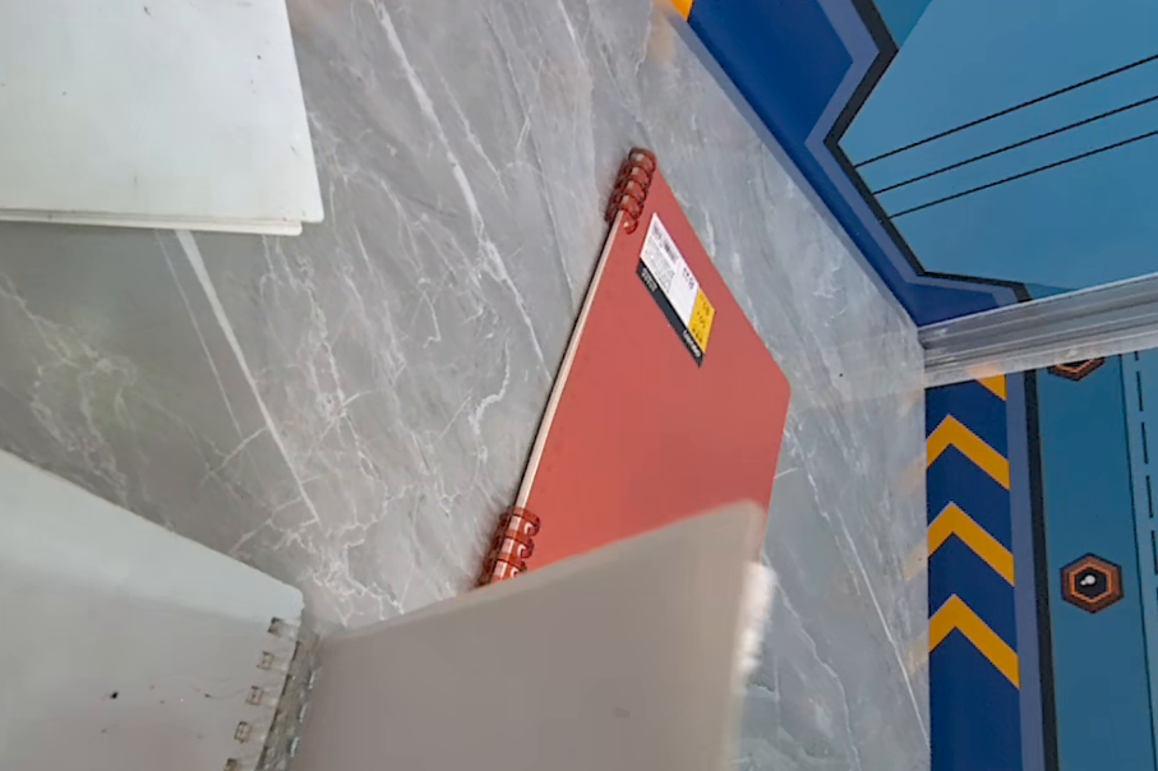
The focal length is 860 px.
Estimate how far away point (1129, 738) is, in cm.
66.0
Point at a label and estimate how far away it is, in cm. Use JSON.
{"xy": [669, 276], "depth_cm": 44.1}
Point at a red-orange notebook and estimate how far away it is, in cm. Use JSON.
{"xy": [660, 430], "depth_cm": 42.2}
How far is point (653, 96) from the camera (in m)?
0.46
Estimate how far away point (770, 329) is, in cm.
53.7
